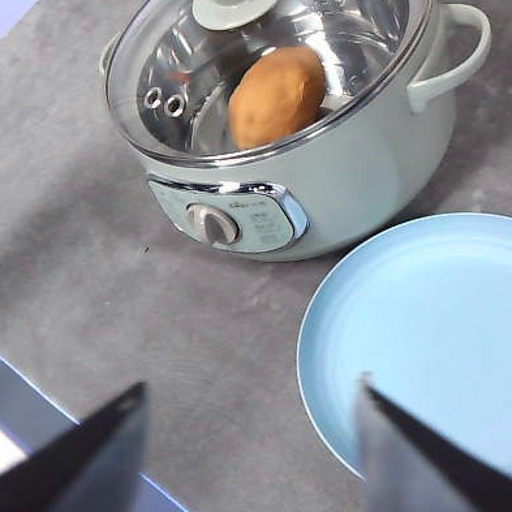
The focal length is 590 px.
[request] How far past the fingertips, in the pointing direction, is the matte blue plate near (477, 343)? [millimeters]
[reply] 227 millimeters
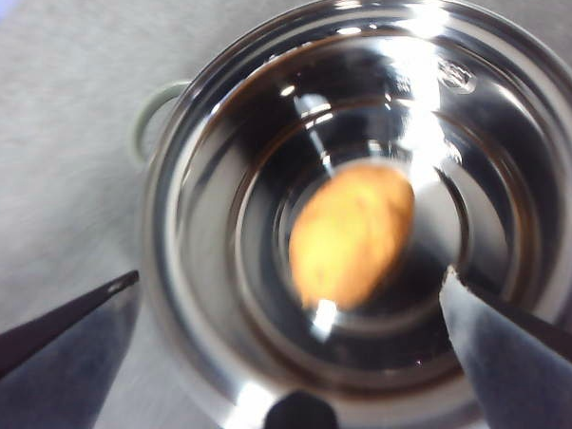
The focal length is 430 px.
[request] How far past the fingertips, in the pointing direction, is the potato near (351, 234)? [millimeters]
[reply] 96 millimeters
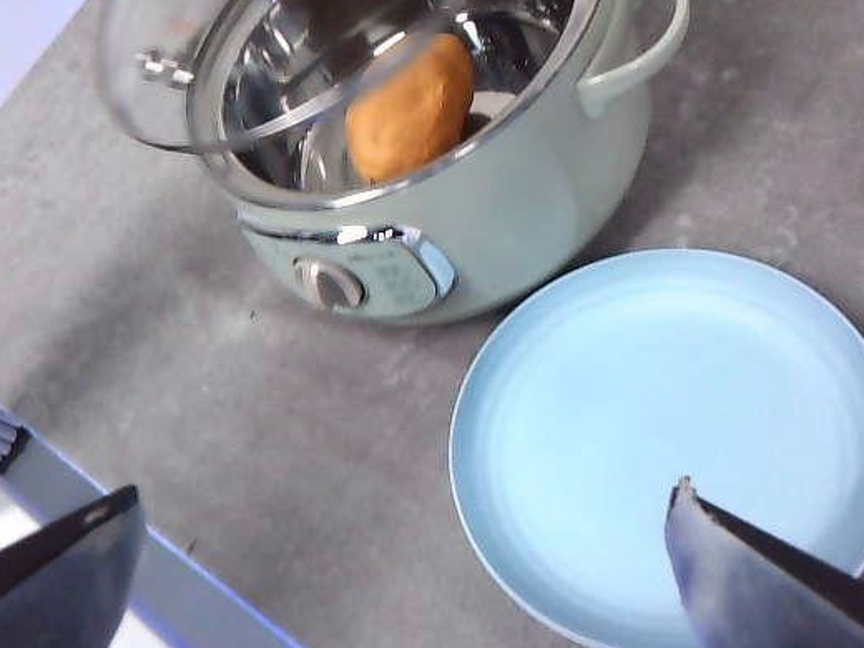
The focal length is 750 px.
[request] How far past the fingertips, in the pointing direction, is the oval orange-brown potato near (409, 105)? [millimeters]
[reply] 310 millimeters
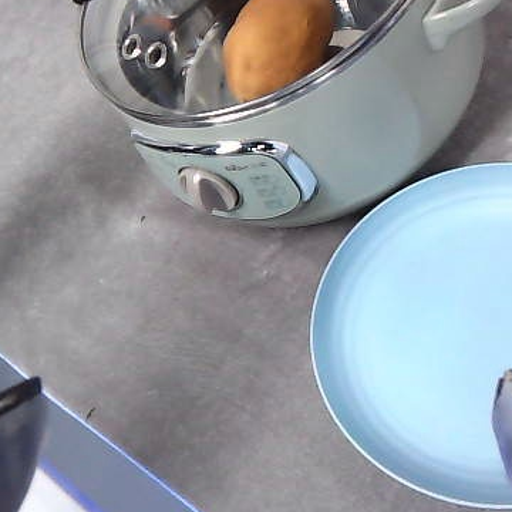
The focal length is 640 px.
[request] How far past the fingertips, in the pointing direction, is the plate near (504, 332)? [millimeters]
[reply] 214 millimeters
